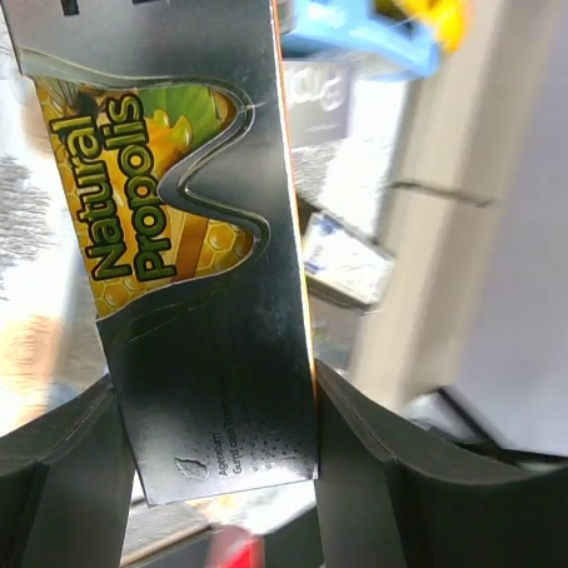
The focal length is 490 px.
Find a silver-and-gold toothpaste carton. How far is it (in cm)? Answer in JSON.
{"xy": [160, 93], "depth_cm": 9.3}
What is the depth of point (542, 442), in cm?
59.2
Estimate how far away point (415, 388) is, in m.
0.55
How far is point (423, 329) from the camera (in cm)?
51.6
